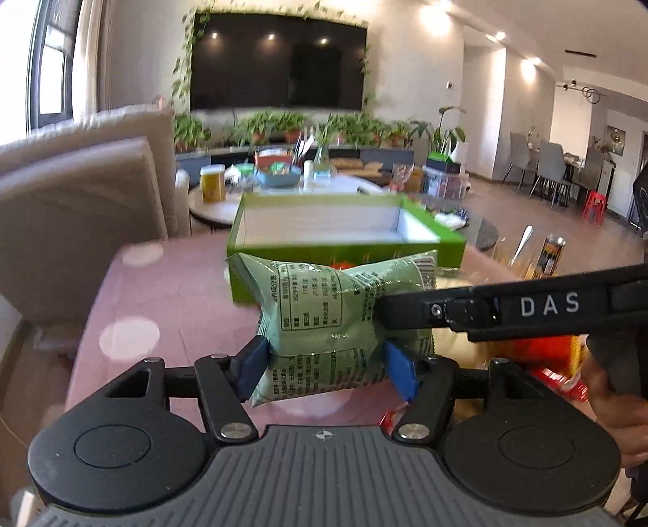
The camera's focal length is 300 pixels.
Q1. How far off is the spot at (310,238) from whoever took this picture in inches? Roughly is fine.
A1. 18 inches

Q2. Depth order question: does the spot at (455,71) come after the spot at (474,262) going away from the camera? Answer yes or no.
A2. yes

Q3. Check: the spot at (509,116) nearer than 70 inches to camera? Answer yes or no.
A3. no

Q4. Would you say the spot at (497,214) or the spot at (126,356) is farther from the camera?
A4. the spot at (497,214)

